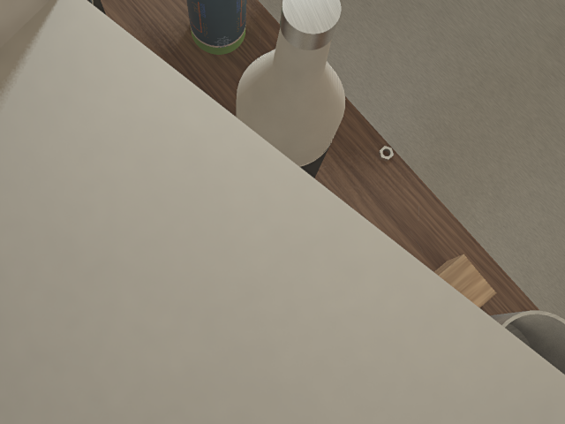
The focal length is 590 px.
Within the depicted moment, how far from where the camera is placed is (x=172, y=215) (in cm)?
27.9

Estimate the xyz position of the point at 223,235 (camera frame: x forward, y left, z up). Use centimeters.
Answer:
(27.9, 2.8, -1.1)

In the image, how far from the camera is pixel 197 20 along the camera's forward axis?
56.5cm

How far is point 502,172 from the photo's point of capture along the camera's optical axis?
146.6cm

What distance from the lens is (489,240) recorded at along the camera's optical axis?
1.425 m

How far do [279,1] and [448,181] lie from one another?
0.625 m

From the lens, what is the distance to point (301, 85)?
354 millimetres

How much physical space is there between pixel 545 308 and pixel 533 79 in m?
0.582

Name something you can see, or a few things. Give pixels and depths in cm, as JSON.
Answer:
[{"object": "bottle", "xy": [297, 86], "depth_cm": 35.6}]

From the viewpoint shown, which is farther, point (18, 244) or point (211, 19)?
point (211, 19)

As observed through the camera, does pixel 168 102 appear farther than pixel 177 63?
No

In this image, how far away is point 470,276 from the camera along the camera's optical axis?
21.23 inches

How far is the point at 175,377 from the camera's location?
0.863ft

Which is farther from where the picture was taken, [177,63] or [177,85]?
[177,63]

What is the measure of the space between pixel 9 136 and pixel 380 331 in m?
0.197

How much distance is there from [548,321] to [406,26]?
118.2cm

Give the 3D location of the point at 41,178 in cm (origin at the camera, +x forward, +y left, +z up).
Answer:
(27.8, 11.3, 1.5)

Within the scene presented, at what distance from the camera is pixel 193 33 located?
0.600m
